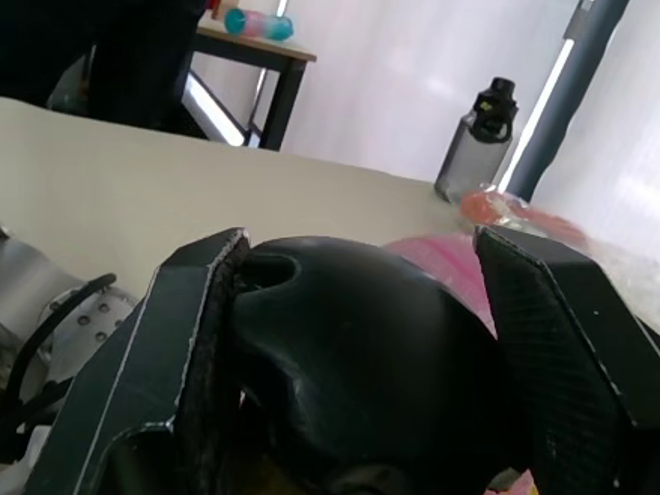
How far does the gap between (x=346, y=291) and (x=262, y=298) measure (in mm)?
11

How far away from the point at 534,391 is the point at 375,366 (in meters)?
0.021

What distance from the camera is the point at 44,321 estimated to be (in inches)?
10.16

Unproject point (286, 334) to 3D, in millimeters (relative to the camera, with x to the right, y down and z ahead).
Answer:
(-5, 11, 74)

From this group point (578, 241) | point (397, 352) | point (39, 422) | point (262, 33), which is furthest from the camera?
point (262, 33)

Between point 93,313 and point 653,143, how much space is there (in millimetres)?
913

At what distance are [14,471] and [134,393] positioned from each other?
212 millimetres

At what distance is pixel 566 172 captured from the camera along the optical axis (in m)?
1.055

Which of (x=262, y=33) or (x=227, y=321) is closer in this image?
(x=227, y=321)

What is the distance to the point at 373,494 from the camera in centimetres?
6.9

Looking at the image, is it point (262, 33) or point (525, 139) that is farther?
point (262, 33)

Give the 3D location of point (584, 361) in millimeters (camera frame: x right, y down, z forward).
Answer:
(28, 12, 66)

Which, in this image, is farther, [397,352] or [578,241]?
[578,241]

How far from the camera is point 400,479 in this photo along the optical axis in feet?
0.219

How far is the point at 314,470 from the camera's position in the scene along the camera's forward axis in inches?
2.58

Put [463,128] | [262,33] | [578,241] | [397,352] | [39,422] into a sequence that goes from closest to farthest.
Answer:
1. [397,352]
2. [39,422]
3. [578,241]
4. [463,128]
5. [262,33]

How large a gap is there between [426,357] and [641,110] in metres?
1.020

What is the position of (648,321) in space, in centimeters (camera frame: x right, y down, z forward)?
(36.7, 8.4, 70.1)

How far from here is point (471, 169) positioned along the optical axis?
92.3cm

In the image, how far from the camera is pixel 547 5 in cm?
111.0

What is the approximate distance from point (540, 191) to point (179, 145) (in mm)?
670

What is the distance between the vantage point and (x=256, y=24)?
1615 millimetres

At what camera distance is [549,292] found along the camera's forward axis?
0.243 feet
